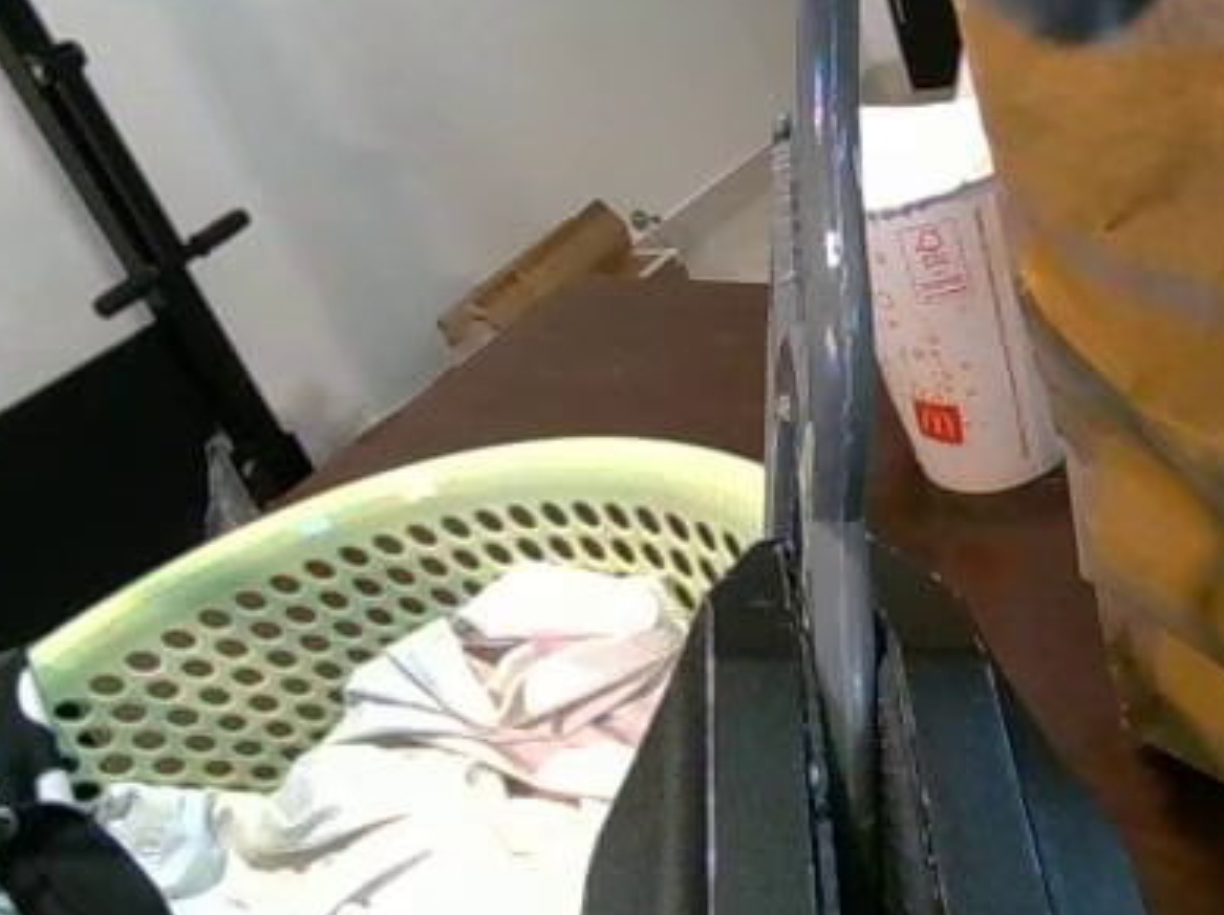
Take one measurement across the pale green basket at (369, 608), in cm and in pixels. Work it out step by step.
True size ≈ 22.4 cm
Opposite edges: (60, 740), (729, 456)
Apparent size = √((729 - 60)² + (740 - 456)²) = 727 px
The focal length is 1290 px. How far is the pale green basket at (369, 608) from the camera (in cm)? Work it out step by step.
Depth = focal length × true size / apparent size = 1290 × 22.4 / 727 = 39.7 cm
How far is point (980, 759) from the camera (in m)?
0.076
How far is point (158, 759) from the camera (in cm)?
39.9
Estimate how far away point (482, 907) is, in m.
0.323
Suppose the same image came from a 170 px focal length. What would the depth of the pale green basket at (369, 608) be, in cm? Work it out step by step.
Depth = focal length × true size / apparent size = 170 × 22.4 / 727 = 5.2 cm
